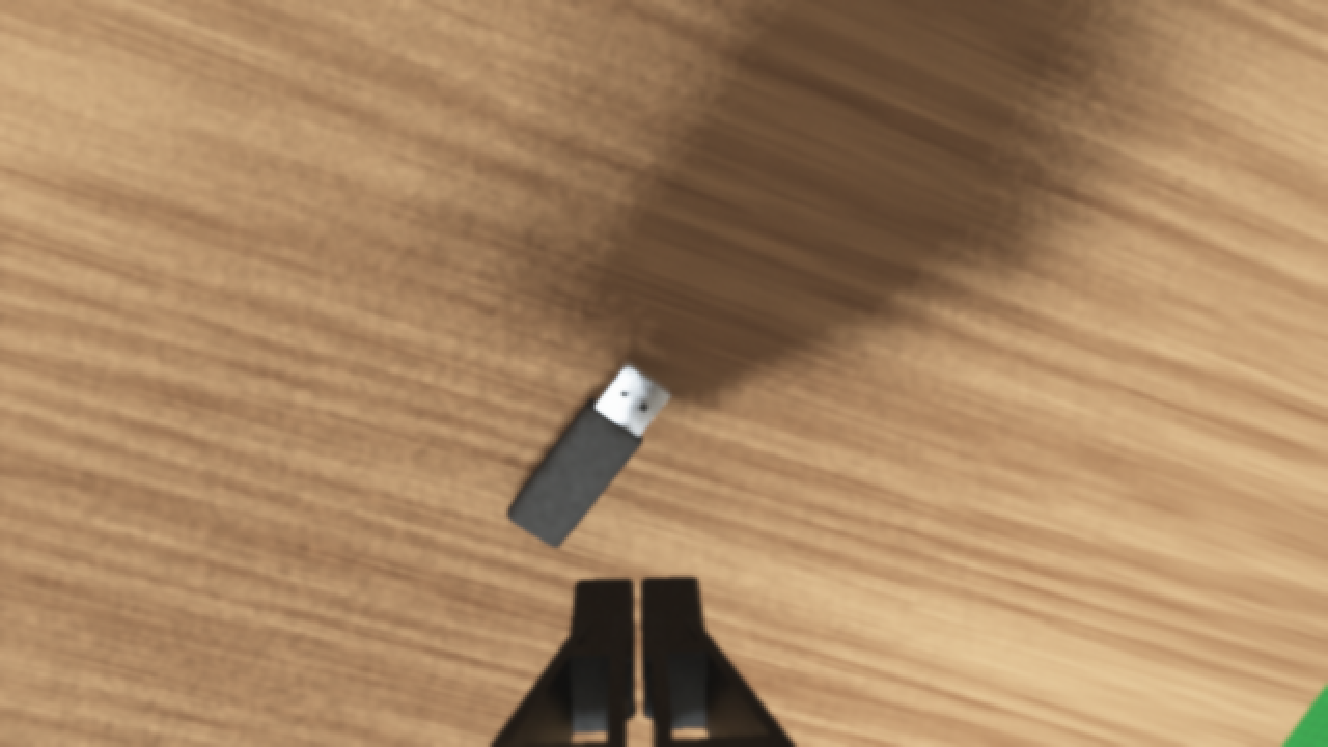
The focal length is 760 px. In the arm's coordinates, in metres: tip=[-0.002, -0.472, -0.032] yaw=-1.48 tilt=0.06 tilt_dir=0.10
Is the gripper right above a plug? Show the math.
Plug: pixel (588, 455)
Going straight down, the gripper lands at: (635, 469)
Offset right in the image ≈ -0.010 m
Offset up in the image ≈ 0.007 m
Image right, in the arm's axes = (cos(yaw), sin(yaw)) = (cos(-1.48), sin(-1.48)) = (0.091, -0.996)
Image up, in the arm's axes = (-sin(yaw), cos(yaw)) = (0.996, 0.091)
Move = offset right × image right + offset up × image up = -0.010 × (0.091, -0.996) + 0.007 × (0.996, 0.091) = (0.006, 0.011) m
New position = tip + move = (-0.002, -0.472) + (0.006, 0.011) = (0.004, -0.461) m
Length of the move = √(0.006² + 0.011²) = 0.013 m
Lined up (within 0.02 m)? 0.013 < 0.02, so yes
